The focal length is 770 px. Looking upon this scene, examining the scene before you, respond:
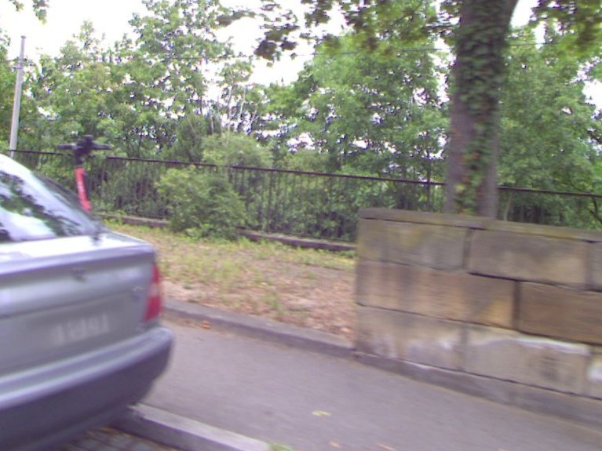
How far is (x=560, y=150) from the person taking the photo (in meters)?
29.2

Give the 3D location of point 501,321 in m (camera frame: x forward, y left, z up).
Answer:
(4.76, -1.16, -0.53)

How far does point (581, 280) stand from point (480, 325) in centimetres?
62

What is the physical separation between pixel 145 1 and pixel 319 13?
96.4 ft

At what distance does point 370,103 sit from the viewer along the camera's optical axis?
88.8ft

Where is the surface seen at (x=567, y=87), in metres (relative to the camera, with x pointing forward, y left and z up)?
(24.37, -8.02, 4.07)

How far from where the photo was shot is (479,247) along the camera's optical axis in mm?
4807

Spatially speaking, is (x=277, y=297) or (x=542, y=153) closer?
(x=277, y=297)

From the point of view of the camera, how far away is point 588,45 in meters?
9.51

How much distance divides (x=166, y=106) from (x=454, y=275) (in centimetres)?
3653

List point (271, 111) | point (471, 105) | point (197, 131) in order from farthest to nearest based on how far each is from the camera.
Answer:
point (271, 111) → point (197, 131) → point (471, 105)

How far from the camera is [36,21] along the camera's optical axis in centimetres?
1150

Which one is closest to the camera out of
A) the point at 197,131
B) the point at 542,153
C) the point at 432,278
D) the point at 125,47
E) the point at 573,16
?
the point at 432,278

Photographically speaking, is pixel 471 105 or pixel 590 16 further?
pixel 590 16

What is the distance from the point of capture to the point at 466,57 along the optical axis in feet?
18.8

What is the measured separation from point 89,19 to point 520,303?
33.5 m

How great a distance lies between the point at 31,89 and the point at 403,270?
34568 mm

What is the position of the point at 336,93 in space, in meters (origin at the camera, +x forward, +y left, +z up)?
(26.65, -1.18, 4.37)

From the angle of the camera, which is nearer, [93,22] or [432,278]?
[432,278]

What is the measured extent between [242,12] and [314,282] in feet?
10.9

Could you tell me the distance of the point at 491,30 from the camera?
5.62m

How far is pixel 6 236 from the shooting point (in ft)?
11.5

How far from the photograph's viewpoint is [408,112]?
27387mm
